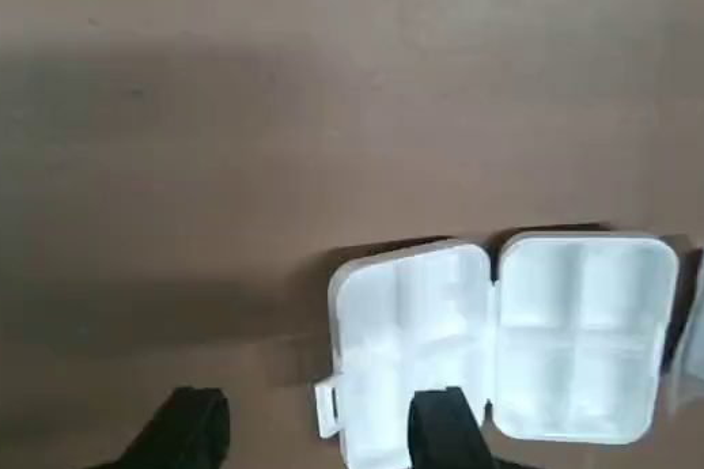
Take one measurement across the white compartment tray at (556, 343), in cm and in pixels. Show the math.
Real size ≈ 15.7 cm
Opposite edges: (334, 371), (668, 322)
Size in the image = √((668 − 334)² + (371 − 322)²) = 338 px
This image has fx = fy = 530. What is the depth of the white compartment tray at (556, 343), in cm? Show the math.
Distance = focal length × real size ÷ size in the image = 530 × 15.7 ÷ 338 = 24.6 cm
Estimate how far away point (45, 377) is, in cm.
24.1
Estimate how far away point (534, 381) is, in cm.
26.1
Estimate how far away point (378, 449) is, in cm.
25.1
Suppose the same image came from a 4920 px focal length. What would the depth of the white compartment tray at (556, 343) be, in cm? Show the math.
Distance = focal length × real size ÷ size in the image = 4920 × 15.7 ÷ 338 = 228.5 cm
